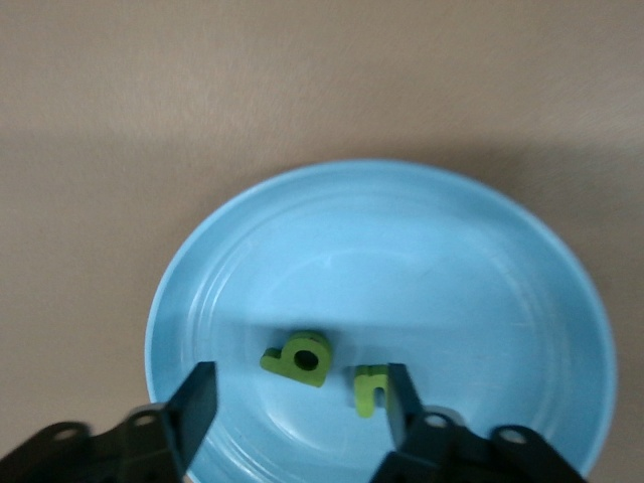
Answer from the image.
**Question:** Going by the picture from the wrist, should the gripper shift up or shift down to point at the blue plate at (453, 252)?
[a] up
[b] down
**Answer:** a

**Question:** Work out how far left or right the blue plate at (453, 252) is from the claw.
[a] right by 2.6 inches
[b] left by 2.6 inches
**Answer:** a

**Question:** How far in front of the tool tip does the blue plate at (453, 252) sit along the gripper's pointing direction, ignoring sideways offset in inches?
**Answer:** 0.4 inches.

